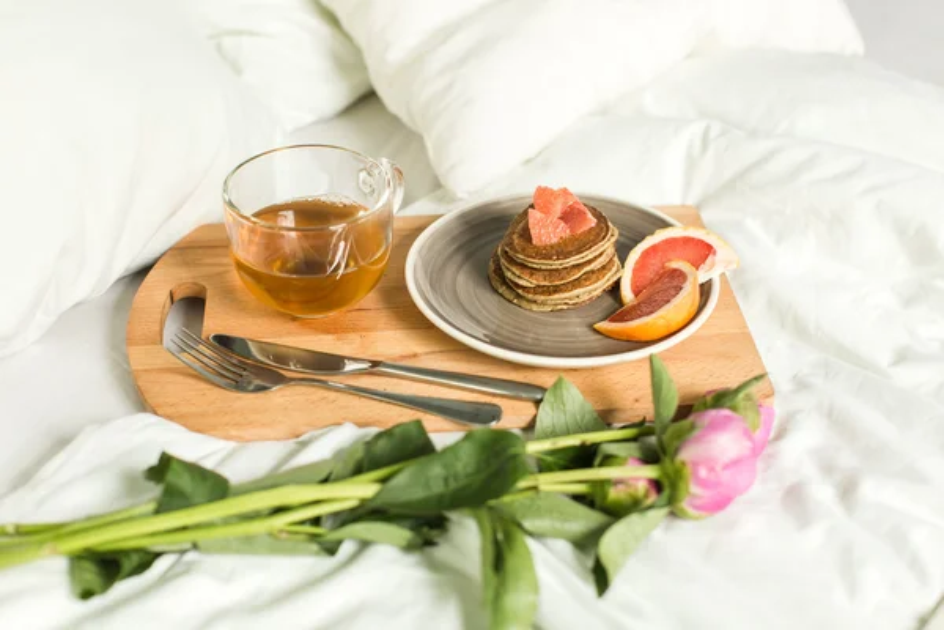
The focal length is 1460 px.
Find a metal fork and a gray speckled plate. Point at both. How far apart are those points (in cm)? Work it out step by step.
Metal fork: at (274, 380), depth ≈ 86.0 cm
Gray speckled plate: at (507, 323), depth ≈ 91.2 cm
Gap in the image plane ≈ 14.3 cm
Depth gap = 91.2 − 86.0 = 5.2 cm
Total distance = √(gap in the image plane² + depth gap²) = √(14.3² + 5.2²) = 15.2 cm
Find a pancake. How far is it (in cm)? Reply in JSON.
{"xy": [549, 274], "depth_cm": 90.6}
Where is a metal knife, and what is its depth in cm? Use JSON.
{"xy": [364, 364], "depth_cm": 87.4}
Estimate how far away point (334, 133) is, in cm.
118.3
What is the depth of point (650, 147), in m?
1.070
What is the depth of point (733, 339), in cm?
90.6
